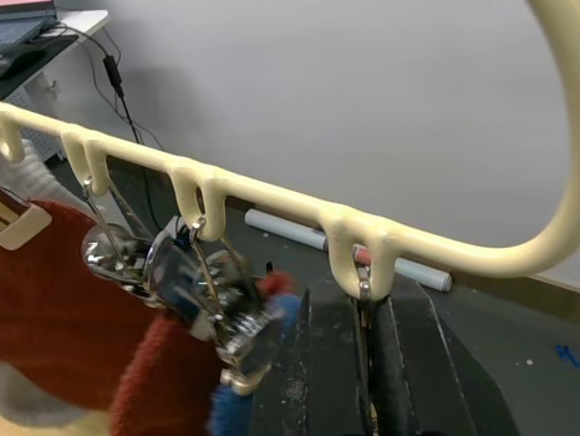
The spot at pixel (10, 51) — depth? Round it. Around 95 cm.
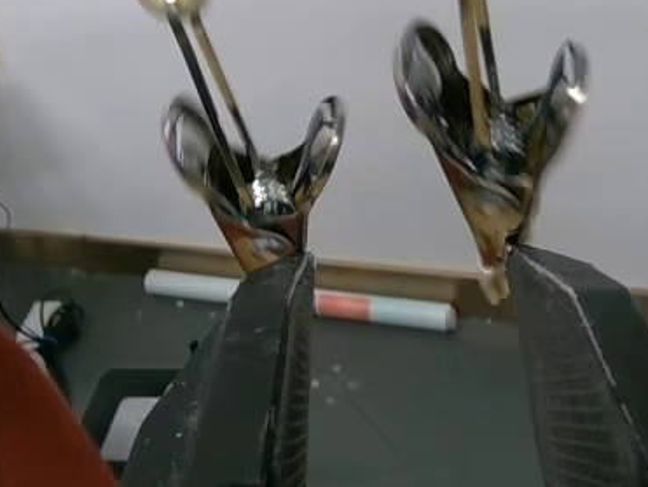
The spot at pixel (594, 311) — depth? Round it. Around 8 cm.
